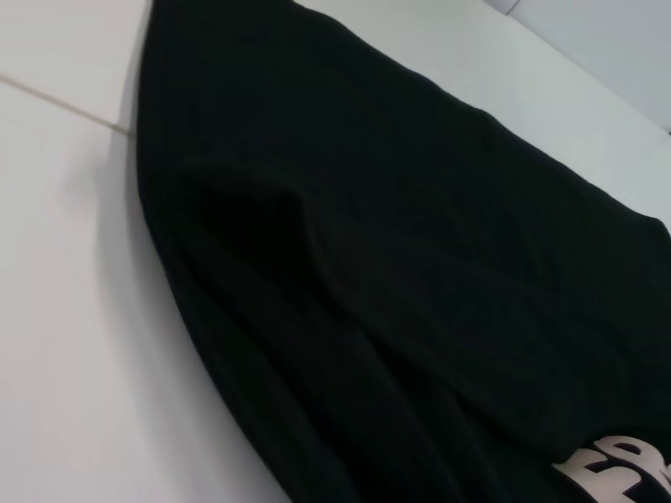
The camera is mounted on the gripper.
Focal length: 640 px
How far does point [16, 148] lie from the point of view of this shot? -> 22.4 centimetres.
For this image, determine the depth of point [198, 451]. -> 19.3 centimetres.
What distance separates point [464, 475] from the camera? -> 25.1 centimetres.
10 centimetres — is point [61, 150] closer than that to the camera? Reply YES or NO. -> NO.
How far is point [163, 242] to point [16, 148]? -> 5.9 centimetres.
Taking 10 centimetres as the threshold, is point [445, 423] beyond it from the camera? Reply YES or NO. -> YES.
